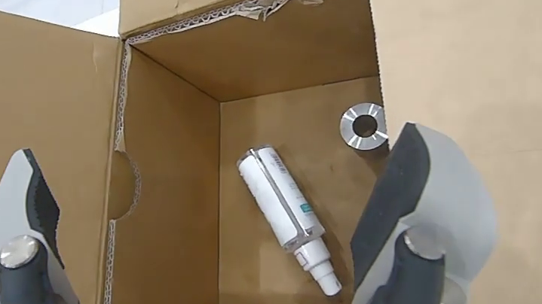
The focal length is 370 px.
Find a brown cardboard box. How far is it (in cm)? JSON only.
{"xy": [513, 91], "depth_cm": 16.2}
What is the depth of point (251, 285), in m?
0.349
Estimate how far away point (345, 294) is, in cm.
30.6
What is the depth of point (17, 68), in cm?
26.7
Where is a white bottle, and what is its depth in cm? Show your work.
Pixel: (286, 214)
Opposite edges: (251, 149), (335, 295)
Size in pixels = √((335 − 251)² + (295 − 149)²) = 168 px
True size ≈ 13.7 cm
Distance from the camera = focal length × true size / size in pixels = 370 × 13.7 / 168 = 30.2 cm
